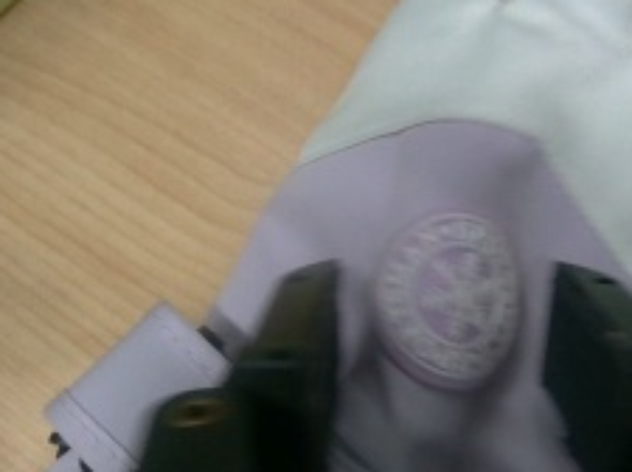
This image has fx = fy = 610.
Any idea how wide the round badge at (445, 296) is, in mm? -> about 21 mm
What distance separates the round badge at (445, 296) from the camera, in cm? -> about 9.2 cm
